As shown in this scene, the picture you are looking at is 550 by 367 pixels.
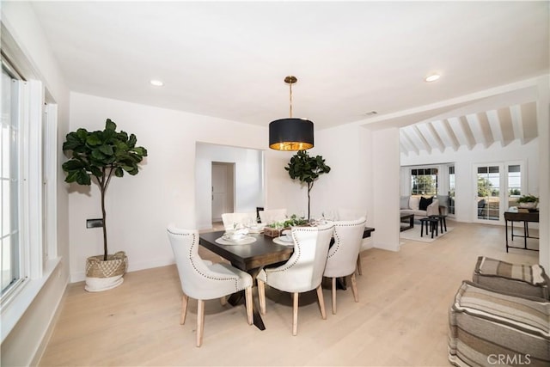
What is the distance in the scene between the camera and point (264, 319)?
7.91 ft

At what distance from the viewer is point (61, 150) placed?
2910 millimetres

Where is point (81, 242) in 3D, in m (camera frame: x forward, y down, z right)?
(3.42, 0.85, -2.78)

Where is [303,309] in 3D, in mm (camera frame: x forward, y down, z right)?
(2605, 1382, 315)

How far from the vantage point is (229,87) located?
3.19 metres

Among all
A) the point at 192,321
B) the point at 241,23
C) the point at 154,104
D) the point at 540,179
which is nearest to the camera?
the point at 241,23

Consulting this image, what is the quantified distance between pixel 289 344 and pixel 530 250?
232 inches

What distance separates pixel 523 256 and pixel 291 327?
511 cm

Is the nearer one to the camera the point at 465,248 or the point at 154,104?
the point at 154,104

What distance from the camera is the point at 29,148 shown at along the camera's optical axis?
6.41ft

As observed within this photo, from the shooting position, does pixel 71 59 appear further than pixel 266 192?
No

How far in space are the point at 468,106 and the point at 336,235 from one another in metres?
3.49

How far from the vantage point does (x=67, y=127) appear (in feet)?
10.5

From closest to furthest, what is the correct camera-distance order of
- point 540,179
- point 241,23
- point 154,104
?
1. point 241,23
2. point 540,179
3. point 154,104

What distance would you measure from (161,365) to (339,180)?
14.4 feet

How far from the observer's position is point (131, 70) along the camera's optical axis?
2.71 metres

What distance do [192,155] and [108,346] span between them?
298 centimetres

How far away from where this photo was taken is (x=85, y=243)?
345cm

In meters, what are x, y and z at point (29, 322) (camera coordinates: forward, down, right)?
(1.69, 0.99, -1.75)

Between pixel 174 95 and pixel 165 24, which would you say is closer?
pixel 165 24

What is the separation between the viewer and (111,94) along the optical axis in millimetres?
3422

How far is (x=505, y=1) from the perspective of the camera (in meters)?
1.75

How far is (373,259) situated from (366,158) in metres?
2.07
